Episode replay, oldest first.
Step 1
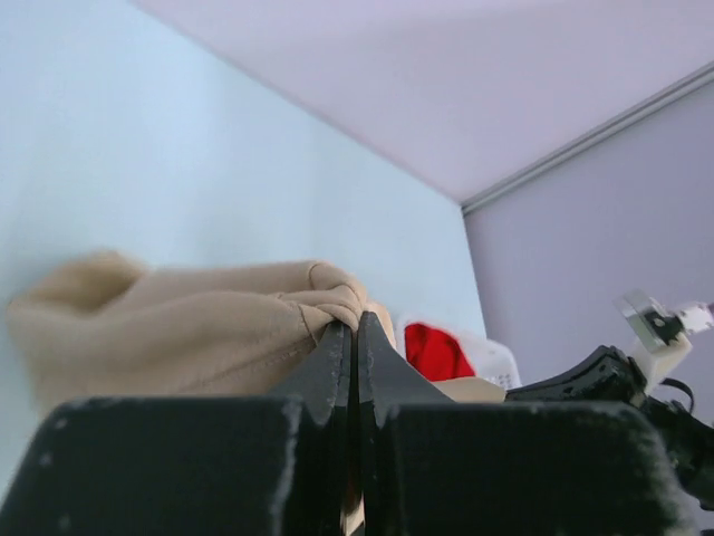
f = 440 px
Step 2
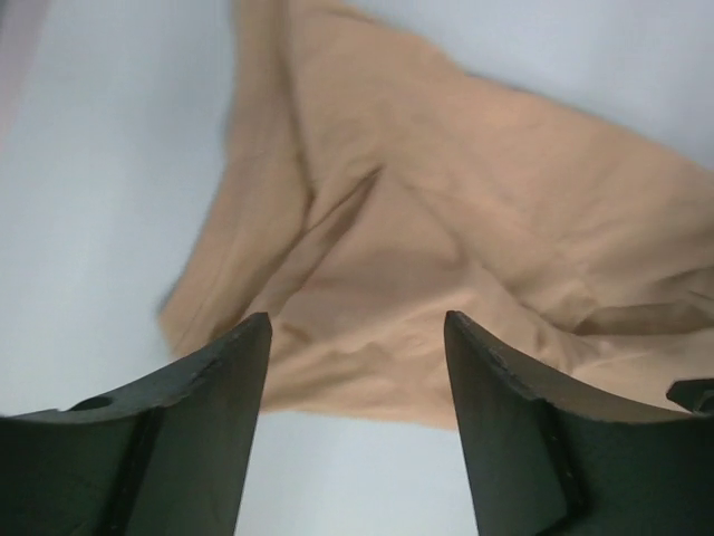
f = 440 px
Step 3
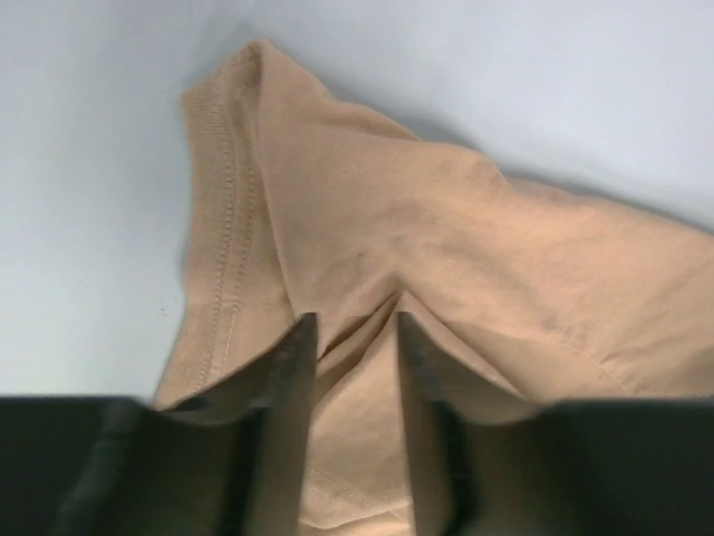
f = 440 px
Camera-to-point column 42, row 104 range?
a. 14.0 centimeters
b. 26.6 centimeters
a
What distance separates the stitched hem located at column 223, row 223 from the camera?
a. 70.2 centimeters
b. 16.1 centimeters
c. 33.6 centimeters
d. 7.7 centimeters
b
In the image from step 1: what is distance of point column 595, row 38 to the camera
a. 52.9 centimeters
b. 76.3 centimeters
b
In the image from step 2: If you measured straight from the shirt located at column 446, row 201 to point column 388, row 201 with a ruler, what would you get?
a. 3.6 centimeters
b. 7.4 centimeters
a
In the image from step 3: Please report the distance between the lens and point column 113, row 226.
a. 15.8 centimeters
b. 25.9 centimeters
a
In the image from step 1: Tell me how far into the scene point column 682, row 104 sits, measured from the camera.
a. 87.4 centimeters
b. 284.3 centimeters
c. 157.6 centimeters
a
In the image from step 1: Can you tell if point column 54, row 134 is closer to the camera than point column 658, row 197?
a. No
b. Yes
b
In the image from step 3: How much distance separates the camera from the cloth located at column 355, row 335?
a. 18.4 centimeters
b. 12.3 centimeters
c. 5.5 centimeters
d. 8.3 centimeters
a
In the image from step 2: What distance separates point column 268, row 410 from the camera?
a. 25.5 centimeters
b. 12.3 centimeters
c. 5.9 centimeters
a
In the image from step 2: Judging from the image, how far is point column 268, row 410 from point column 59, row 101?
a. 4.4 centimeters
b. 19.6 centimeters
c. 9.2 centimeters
b
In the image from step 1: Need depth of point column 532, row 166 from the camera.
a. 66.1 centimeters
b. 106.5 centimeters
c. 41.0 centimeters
b
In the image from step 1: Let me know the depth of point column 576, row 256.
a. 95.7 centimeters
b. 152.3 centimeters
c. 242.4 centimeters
a
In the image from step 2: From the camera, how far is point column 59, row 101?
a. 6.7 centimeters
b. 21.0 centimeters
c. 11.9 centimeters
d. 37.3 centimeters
b
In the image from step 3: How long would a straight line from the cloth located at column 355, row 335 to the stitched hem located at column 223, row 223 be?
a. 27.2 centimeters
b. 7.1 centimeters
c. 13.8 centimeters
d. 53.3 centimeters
b
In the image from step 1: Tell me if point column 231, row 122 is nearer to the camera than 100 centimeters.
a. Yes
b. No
a
